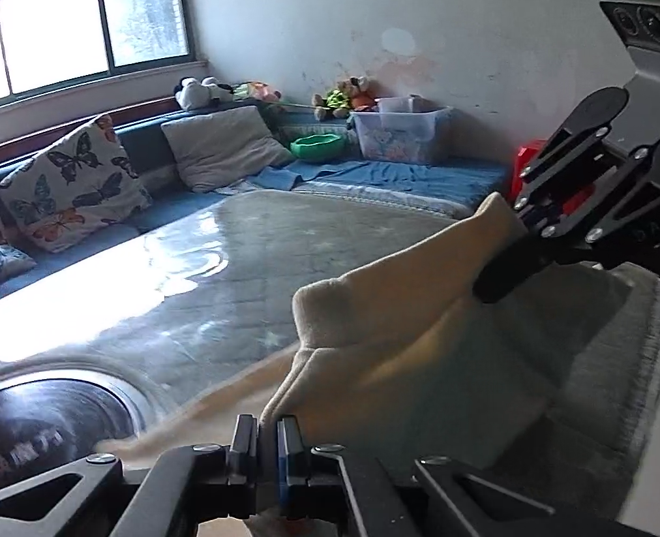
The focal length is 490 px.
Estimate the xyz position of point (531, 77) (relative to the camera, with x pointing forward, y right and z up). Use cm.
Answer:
(194.5, 92.9, 86.5)

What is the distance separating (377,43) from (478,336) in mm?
2487

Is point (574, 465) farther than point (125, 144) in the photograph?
No

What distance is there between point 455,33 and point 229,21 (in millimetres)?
1612

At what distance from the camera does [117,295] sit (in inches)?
20.90

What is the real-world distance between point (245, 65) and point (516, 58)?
1.80m

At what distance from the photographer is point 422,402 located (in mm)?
193

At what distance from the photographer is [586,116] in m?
0.25

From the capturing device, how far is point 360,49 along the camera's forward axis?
8.052 ft

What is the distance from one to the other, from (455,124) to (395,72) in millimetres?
420

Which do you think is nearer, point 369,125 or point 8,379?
point 8,379

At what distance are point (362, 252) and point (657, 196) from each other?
0.42m

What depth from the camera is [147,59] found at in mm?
3001

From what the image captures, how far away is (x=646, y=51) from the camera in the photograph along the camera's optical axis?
21.2 cm

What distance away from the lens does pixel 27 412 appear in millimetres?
341

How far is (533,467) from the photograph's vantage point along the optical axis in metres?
0.27

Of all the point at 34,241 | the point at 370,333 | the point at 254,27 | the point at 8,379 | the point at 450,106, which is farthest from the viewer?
the point at 254,27

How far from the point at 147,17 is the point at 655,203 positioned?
11.607 feet

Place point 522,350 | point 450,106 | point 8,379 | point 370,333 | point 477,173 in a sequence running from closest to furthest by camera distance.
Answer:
point 370,333, point 522,350, point 8,379, point 477,173, point 450,106

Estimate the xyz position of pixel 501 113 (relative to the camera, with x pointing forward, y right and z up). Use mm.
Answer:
(2110, 820, 734)

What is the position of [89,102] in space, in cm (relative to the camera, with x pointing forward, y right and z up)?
(260.5, -144.6, 106.1)

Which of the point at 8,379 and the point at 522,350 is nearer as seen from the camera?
the point at 522,350

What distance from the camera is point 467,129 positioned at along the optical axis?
225.8 cm
